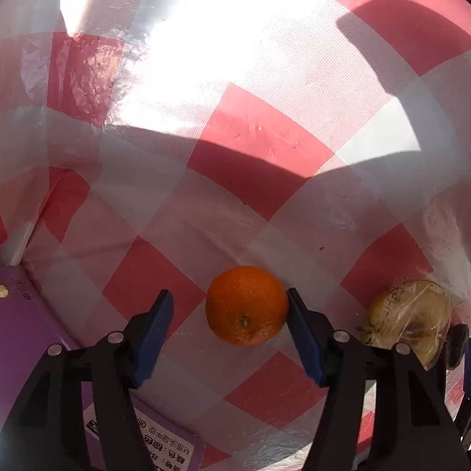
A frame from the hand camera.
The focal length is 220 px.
Not the length, the width: how wide is the orange at pixel (247, 301)?
40 mm

Depth estimate for the orange at pixel (247, 301), please.
96 mm

